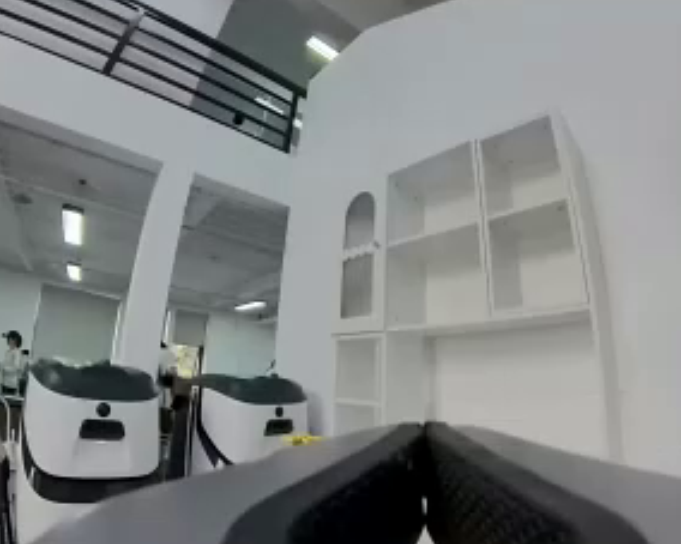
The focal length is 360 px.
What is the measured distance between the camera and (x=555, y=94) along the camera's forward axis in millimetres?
1181

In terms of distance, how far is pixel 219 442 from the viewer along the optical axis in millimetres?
1599

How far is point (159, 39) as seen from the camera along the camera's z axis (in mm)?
2397

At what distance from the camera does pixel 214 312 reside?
6.467 meters

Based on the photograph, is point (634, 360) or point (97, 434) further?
point (97, 434)

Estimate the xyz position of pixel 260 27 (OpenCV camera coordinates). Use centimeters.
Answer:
(-105.4, -286.2, 382.7)

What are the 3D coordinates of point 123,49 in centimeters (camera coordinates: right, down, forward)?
(-164.9, -157.2, 227.6)

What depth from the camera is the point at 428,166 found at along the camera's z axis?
1.327 m

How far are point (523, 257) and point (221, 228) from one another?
3.053 metres

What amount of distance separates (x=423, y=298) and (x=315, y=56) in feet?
13.885

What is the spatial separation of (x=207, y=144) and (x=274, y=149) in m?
0.525

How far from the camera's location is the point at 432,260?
1.442 metres

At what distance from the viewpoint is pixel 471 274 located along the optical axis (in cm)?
131.2

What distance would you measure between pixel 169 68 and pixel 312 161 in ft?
4.578

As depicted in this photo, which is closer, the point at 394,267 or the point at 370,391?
the point at 394,267

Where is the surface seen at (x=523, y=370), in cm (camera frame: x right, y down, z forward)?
(61.8, 35.0, 112.1)

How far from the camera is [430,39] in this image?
1.876 m

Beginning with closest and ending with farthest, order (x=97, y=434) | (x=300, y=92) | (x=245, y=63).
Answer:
1. (x=97, y=434)
2. (x=245, y=63)
3. (x=300, y=92)

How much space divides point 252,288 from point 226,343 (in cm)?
141.0

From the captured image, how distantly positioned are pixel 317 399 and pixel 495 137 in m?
1.644

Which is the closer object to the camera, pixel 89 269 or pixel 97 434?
pixel 97 434

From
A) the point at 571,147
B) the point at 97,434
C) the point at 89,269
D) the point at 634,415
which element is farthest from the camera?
the point at 89,269

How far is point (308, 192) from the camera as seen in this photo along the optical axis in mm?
2587
